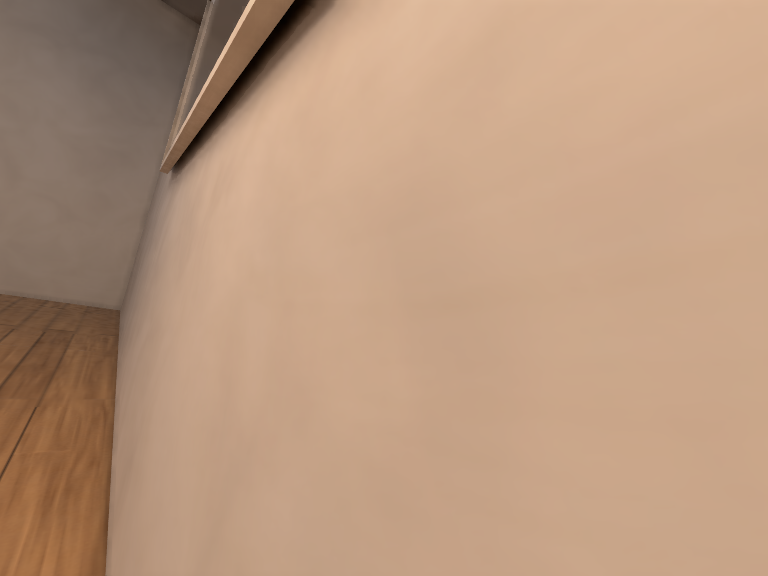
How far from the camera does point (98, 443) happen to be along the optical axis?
119.9 cm

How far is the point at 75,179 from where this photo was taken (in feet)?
9.82

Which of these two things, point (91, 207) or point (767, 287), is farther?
point (91, 207)

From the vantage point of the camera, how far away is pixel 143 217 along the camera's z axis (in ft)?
10.91

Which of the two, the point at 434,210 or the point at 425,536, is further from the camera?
the point at 434,210

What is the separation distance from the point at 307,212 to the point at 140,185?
12.679 ft

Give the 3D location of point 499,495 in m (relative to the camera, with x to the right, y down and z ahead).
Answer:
(0.045, 0.081, 0.131)

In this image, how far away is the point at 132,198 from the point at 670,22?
412.0cm

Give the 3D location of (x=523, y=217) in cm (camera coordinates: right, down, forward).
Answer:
(6.2, -3.2, 14.9)

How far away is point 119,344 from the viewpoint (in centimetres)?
220.7

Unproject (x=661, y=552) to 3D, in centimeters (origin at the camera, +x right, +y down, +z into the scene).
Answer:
(7.8, 7.4, 9.4)

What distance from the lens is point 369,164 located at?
26.1 cm

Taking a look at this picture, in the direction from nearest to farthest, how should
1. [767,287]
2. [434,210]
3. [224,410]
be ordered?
[767,287], [434,210], [224,410]

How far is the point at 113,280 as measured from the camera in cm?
324.6

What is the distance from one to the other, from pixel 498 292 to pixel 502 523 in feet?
0.30

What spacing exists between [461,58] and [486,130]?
6.4 cm

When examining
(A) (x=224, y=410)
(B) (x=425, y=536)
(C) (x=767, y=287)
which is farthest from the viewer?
(A) (x=224, y=410)

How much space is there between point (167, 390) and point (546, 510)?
2.465ft

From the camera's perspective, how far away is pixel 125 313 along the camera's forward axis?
97.27 inches

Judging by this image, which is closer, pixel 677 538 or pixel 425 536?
pixel 677 538

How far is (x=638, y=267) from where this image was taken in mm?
112

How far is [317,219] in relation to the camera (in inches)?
12.25

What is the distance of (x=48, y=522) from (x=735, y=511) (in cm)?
132.1
